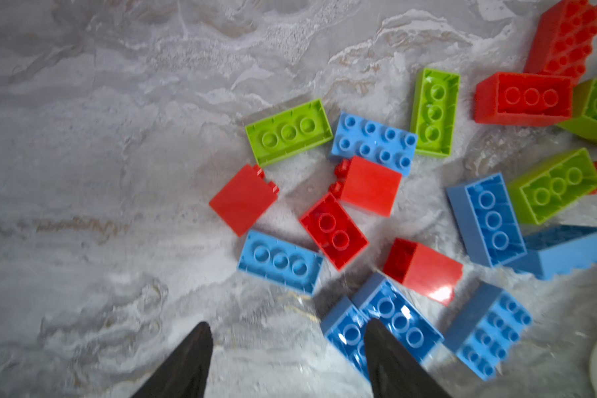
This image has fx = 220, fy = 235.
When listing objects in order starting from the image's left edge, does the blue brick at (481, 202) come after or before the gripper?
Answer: after
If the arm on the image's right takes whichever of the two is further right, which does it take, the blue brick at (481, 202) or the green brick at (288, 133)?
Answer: the blue brick
